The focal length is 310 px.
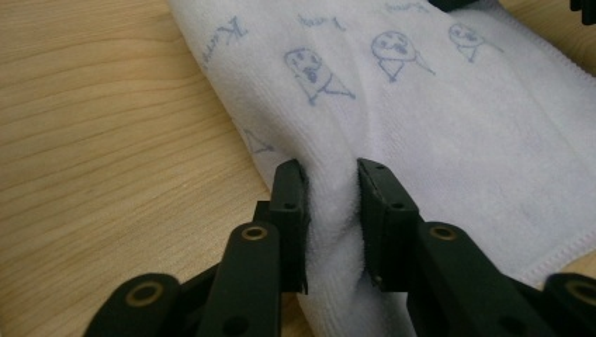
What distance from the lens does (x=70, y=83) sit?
12.8cm

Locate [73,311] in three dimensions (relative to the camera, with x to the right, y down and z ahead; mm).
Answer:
(-69, 44, 93)

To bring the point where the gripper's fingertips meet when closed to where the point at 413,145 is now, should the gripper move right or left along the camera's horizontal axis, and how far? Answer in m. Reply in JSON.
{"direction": "right", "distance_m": 0.033}

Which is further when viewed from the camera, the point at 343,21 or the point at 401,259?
the point at 343,21

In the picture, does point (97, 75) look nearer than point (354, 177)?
No

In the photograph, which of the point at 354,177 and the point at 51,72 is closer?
the point at 354,177

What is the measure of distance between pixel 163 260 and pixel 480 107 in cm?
14.1

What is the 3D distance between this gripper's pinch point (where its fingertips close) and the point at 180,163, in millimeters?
57

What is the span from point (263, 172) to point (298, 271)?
4.7 centimetres

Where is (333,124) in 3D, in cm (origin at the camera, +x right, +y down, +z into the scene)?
(1.1, -1.4, 9.5)

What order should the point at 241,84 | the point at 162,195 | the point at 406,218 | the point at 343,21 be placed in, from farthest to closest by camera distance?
the point at 343,21 → the point at 162,195 → the point at 241,84 → the point at 406,218

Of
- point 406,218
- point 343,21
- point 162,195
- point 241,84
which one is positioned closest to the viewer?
point 406,218

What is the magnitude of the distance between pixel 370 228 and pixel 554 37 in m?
0.229

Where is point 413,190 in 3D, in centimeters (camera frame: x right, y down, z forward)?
(4.0, 0.7, 10.4)

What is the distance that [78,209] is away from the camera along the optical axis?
0.348ft

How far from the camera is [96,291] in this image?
9.6cm

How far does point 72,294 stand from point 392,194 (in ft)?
0.333

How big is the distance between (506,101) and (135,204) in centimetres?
16.3

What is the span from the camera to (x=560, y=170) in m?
0.120

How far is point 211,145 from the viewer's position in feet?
0.413

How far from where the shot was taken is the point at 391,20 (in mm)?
151

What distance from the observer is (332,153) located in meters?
0.092

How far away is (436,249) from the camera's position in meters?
0.063

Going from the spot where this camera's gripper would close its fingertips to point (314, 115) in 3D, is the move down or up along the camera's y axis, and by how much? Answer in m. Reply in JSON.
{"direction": "up", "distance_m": 0.023}

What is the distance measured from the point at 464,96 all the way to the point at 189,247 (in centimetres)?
13.0

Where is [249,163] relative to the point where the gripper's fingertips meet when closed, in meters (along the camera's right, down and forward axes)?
(-0.030, -0.010, 0.012)

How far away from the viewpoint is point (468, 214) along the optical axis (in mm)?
102
